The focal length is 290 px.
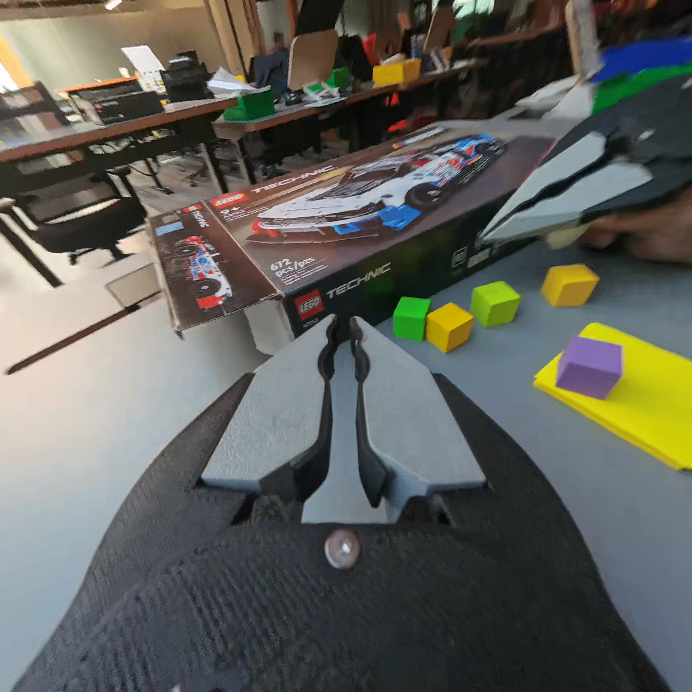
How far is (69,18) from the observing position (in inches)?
169.06

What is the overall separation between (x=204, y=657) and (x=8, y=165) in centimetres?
172.6

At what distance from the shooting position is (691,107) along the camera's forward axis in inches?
7.48

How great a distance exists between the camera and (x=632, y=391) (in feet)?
0.59

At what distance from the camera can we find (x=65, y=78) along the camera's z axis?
449.6cm

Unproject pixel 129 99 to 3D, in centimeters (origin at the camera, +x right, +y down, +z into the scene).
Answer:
(-90.3, -102.7, 120.9)

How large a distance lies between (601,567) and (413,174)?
0.37 metres

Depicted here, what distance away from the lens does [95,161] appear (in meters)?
1.22

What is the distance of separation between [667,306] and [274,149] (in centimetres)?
268.0

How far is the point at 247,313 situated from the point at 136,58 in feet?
15.65

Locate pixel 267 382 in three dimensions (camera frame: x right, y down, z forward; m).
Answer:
(-0.025, 0.012, 0.092)

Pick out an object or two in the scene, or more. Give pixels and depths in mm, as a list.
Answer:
- grey table [577,458]: 166 mm
- lime cube [494,303]: 229 mm
- big dark toy-car box [374,209]: 280 mm
- purple cube [589,367]: 167 mm
- orange-yellow cube [449,327]: 219 mm
- green cube [411,318]: 233 mm

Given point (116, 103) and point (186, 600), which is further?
point (116, 103)

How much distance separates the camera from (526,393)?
19.8 centimetres

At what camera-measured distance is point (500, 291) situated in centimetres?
23.8

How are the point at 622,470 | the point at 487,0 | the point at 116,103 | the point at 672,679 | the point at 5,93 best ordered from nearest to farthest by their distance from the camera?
1. the point at 672,679
2. the point at 622,470
3. the point at 116,103
4. the point at 5,93
5. the point at 487,0

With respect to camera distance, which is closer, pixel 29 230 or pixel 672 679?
pixel 672 679

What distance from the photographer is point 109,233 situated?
1538mm
